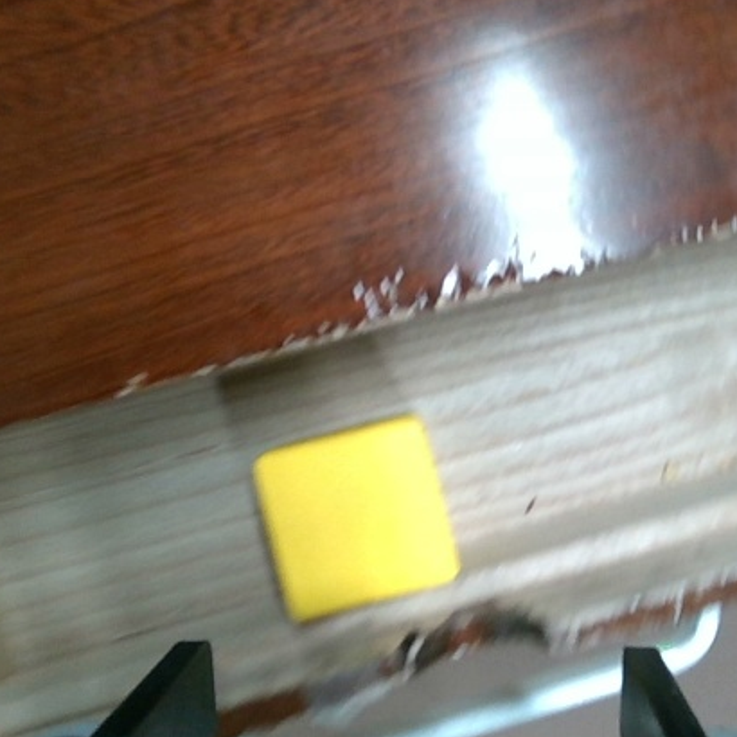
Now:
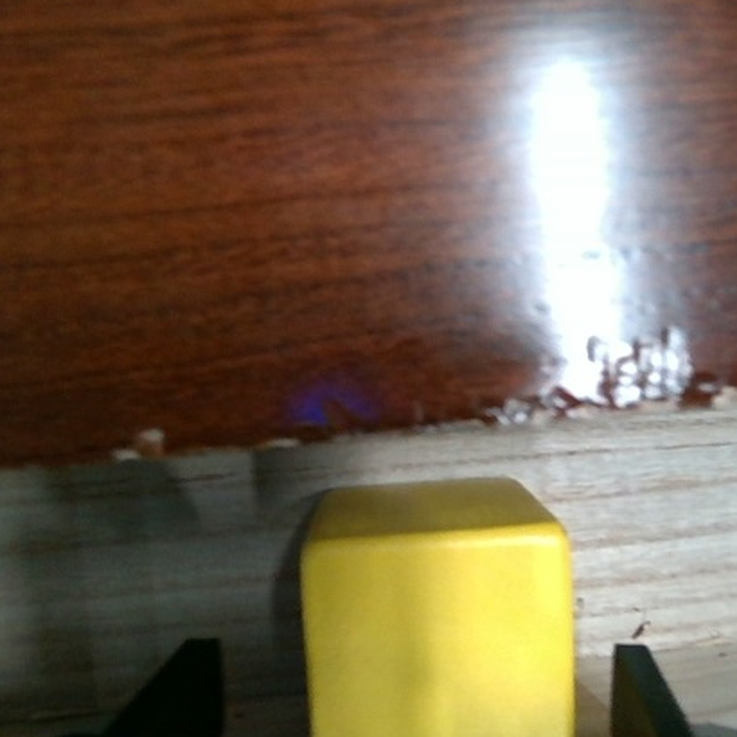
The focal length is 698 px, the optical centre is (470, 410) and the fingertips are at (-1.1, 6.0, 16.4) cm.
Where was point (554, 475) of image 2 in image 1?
[442, 404]
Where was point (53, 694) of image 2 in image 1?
[128, 619]
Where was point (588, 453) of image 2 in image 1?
[463, 384]
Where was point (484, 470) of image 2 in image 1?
[391, 409]
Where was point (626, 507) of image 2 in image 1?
[499, 419]
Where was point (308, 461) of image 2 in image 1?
[268, 426]
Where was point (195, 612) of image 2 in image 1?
[209, 546]
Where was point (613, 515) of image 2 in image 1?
[491, 425]
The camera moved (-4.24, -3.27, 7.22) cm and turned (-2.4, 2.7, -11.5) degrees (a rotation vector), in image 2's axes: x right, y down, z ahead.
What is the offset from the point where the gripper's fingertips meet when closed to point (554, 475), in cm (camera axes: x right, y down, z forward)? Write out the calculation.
Match in image 1: (442, 404)
Lens distortion: small
Without the rotation = (442, 404) rotated by (2.4, -2.7, 11.5) degrees = (414, 366)
Parallax in x = 414 - 554 = -140 px
Pixels from centre = 414 - 470 = -56 px
Depth = (focal length × move right - pixels from centre × move ahead) / parallax = (698 × (-4.24) - (-56) × 7.22) / (-140) = (-2959.52 - (-404.32)) / (-140) = -2555.2 / (-140) = 18.3 cm
Right of the camera = (x - centre x) × depth / focal length = (554 - 470) × 18.3 / 698 = 2.2 cm
Down from the camera = (y - centre y) × depth / focal length = (475 - 410) × 18.3 / 698 = 1.7 cm
Offset = (right, down, depth) - fingertips = (2.2, 1.7, 18.3) - (-1.1, 6.0, 16.4) = (3.3, -4.3, 1.9) cm
Between the fingers? no
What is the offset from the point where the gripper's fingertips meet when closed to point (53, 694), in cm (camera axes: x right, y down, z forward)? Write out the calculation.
Match in image 1: (128, 619)
Lens distortion: small
Without the rotation = (128, 619) rotated by (2.4, -2.7, 11.5) degrees = (57, 516)
Parallax in y = 516 - 694 = -178 px
Pixels from centre = 516 - 410 = 106 px
Depth = (focal length × move down - pixels from centre × move ahead) / parallax = (698 × (-3.27) - 106 × 7.22) / (-178) = (-2282.46 - 765.32) / (-178) = -3047.78 / (-178) = 17.1 cm
Right of the camera ≈ -10.4 cm
Down from the camera ≈ 7.1 cm
Offset = (right, down, depth) - fingertips = (-10.4, 7.1, 17.1) - (-1.1, 6.0, 16.4) = (-9.3, 1.1, 0.7) cm
Between the fingers? no
